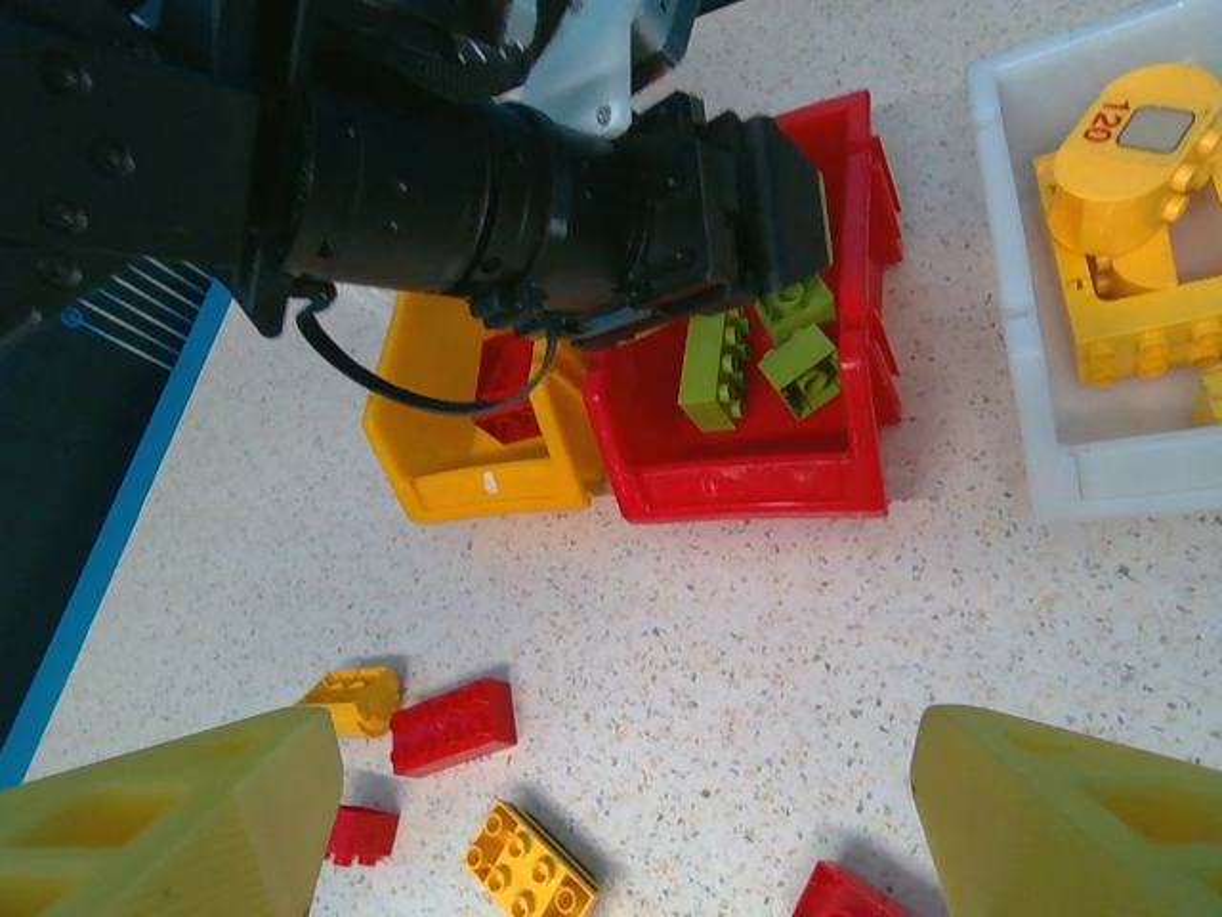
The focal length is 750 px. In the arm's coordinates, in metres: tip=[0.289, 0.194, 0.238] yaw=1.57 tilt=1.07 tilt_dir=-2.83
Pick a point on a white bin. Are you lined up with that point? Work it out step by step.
White bin: pixel (1070, 493)
Spot straight below the gripper: (934, 840)
Offset right in the image ≈ 0.072 m
Offset up in the image ≈ 0.103 m
Image right, in the arm's axes = (cos(yaw), sin(yaw)) = (cos(1.57), sin(1.57)) = (0.001, 1.000)
Image up, in the arm's axes = (-sin(yaw), cos(yaw)) = (-1.000, 0.001)
Move = offset right × image right + offset up × image up = 0.072 × (0.001, 1.000) + 0.103 × (-1.000, 0.001) = (-0.103, 0.072) m
Goal = tip + move = (0.289, 0.194) + (-0.103, 0.072) = (0.186, 0.266) m
Length of the move = √((-0.103)² + 0.072²) = 0.126 m
Lined up (within 0.02 m)? 0.126 ≥ 0.02, so no
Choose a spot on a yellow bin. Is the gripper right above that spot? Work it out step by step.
Yellow bin: pixel (476, 488)
Spot straight below the gripper: (934, 840)
Offset right in the image ≈ -0.189 m
Offset up in the image ≈ 0.172 m
Image right, in the arm's axes = (cos(yaw), sin(yaw)) = (cos(1.57), sin(1.57)) = (0.001, 1.000)
Image up, in the arm's axes = (-sin(yaw), cos(yaw)) = (-1.000, 0.001)
Move = offset right × image right + offset up × image up = -0.189 × (0.001, 1.000) + 0.172 × (-1.000, 0.001) = (-0.172, -0.189) m
Goal = tip + move = (0.289, 0.194) + (-0.172, -0.189) = (0.117, 0.005) m
Length of the move = √((-0.172)² + (-0.189)²) = 0.256 m
Lined up (within 0.02 m)? 0.256 ≥ 0.02, so no
